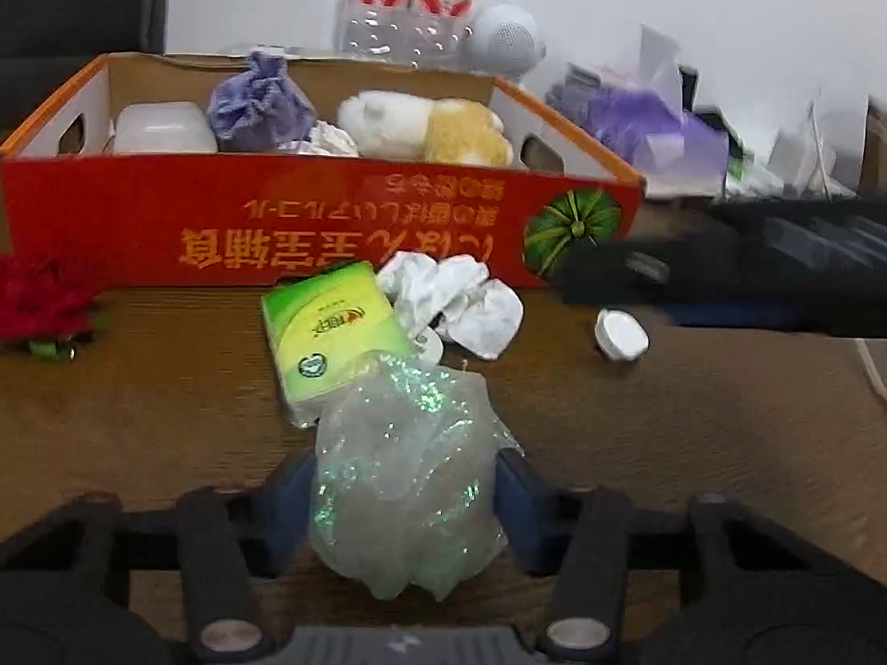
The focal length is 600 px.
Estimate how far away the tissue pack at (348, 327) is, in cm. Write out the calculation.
True span ≈ 4.9 cm
Opposite edges: (275, 365), (390, 306)
Apparent span = √((390 − 275)² + (365 − 306)²) = 129 px
Depth = focal length × true span ÷ apparent span = 600 × 4.9 ÷ 129 = 22.8 cm
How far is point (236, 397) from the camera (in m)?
0.220
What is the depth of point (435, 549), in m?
0.131
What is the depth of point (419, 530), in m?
0.129
